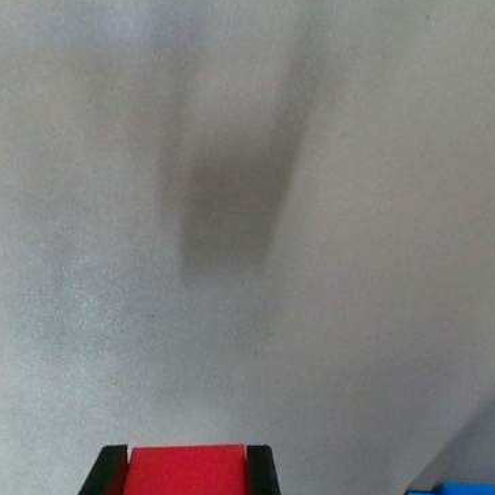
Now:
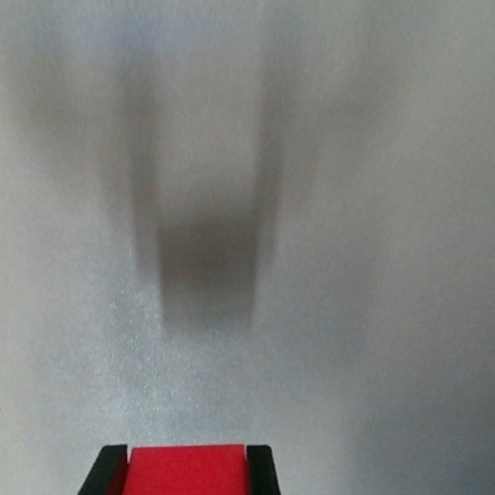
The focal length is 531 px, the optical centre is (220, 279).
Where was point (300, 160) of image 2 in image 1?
[225, 321]
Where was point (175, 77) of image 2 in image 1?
[138, 255]
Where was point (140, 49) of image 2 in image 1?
[113, 234]
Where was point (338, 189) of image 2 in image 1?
[252, 343]
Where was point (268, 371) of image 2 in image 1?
hidden
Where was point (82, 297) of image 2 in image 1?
[37, 397]
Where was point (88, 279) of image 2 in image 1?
[44, 385]
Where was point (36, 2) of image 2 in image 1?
[37, 192]
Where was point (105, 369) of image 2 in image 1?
[47, 451]
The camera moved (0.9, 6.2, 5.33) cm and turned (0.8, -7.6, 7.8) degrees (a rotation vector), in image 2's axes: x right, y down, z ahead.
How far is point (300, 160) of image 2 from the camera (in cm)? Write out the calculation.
Match in image 1: (225, 321)
Lens distortion: small
Without the rotation = (225, 321) rotated by (-0.8, 7.6, -7.8) degrees = (302, 323)
Shift in y = 323 - 160 = 163 px
Pixels from centre = 323 - 279 = 44 px
Depth = (focal length × move down - pixels from centre × move ahead) / shift = (531 × 6.2 - 44 × 5.33) / 163 = (3292.2 - 234.52) / 163 = 3057.68 / 163 = 18.8 cm
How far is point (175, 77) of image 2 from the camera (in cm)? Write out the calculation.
Match in image 1: (138, 255)
Lens distortion: small
Without the rotation = (138, 255) rotated by (-0.8, 7.6, -7.8) degrees = (207, 269)
Shift in y = 269 - 77 = 192 px
Pixels from centre = 269 - 279 = -10 px
Depth = (focal length × move down - pixels from centre × move ahead) / shift = (531 × 6.2 - (-10) × 5.33) / 192 = (3292.2 - (-53.3)) / 192 = 3345.5 / 192 = 17.4 cm
